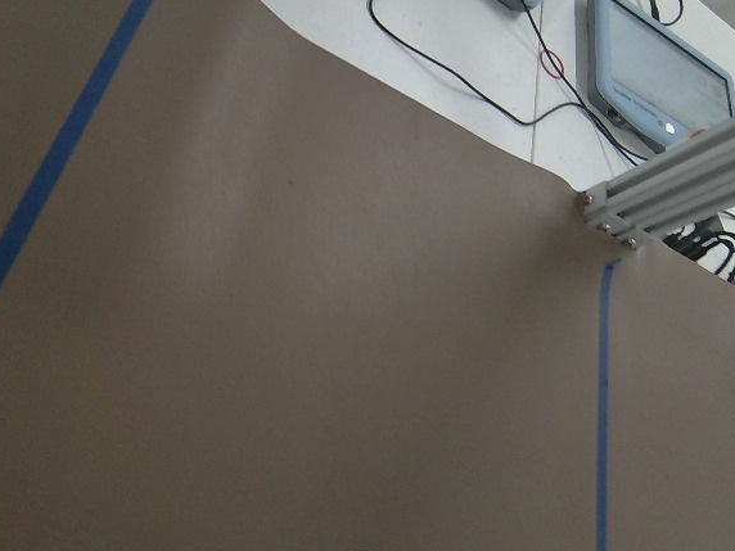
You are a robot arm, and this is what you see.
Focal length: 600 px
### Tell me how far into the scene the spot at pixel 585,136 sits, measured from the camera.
Approx. 0.740 meters

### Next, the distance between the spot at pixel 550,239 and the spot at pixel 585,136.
Approx. 0.321 meters

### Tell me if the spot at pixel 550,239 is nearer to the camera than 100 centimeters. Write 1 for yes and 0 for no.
1

